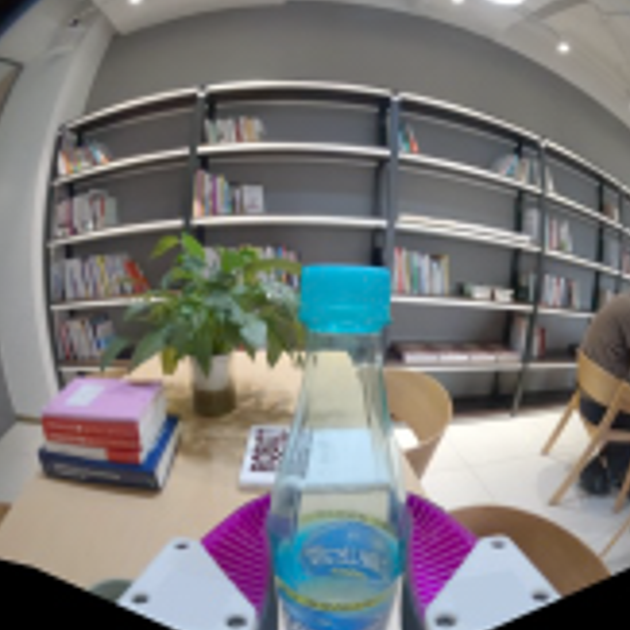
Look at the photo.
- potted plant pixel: (210, 303)
